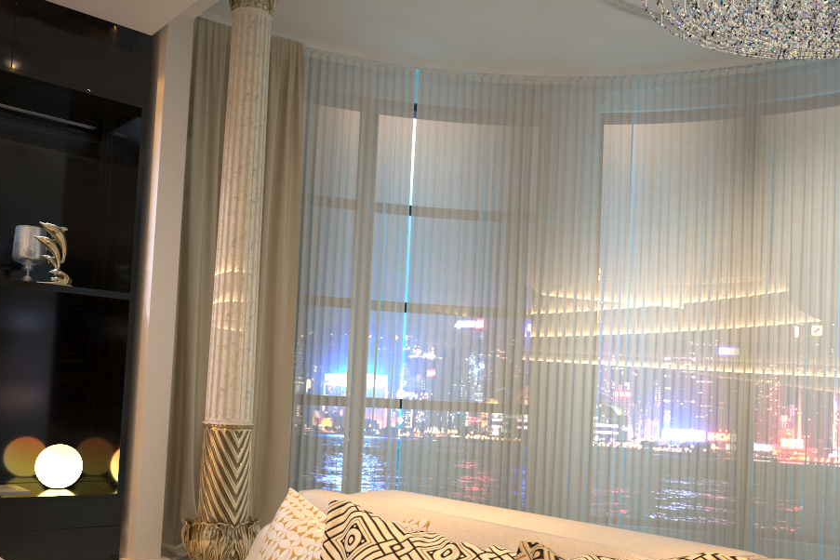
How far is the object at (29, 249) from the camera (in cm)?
402.8
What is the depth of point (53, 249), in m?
3.81
